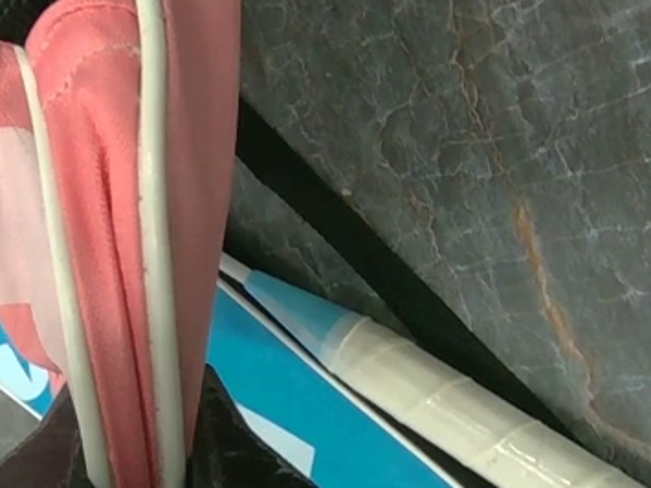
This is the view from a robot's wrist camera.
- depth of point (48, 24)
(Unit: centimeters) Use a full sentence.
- Seen from the camera, point (48, 24) lies at a depth of 9.5 centimeters.
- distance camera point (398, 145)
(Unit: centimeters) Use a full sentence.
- Point (398, 145) sits 28.3 centimeters from the camera.
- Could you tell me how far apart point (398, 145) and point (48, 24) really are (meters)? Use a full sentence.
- A string stretched from point (398, 145) to point (48, 24) would measure 0.196 meters.
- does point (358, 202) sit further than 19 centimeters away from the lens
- Yes.
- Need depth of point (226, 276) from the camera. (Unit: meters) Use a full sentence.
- Relative to the camera, point (226, 276) sits at a depth of 0.331 meters.
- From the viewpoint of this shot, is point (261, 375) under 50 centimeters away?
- Yes.
